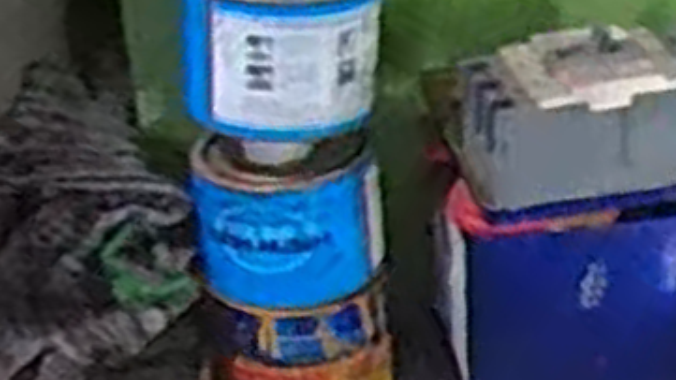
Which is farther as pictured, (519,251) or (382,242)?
(382,242)

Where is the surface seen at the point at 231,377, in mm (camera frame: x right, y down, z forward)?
(-62, 108, 817)

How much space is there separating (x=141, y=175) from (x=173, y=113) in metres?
0.041

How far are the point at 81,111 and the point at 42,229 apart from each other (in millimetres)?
71

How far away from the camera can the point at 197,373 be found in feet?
2.668

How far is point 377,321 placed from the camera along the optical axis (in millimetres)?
851

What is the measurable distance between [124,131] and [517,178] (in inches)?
9.58

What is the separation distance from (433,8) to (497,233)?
7.50 inches

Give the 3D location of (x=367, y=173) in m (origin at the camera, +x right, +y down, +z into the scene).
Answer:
(0.017, -0.010, 0.813)

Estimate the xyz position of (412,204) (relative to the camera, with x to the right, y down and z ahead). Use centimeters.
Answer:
(4.9, 1.0, 91.7)

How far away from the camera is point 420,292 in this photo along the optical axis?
0.887m

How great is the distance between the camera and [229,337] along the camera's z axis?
0.821m

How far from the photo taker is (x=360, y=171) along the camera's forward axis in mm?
799

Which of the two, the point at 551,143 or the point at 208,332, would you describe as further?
the point at 208,332

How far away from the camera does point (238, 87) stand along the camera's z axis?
0.769 meters

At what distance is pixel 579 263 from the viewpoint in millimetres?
771

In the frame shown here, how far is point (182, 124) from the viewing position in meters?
0.844

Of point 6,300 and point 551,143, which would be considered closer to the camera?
point 551,143

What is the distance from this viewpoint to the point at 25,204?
778 millimetres

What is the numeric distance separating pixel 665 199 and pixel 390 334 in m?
0.196

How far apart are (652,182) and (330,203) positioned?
7.09 inches
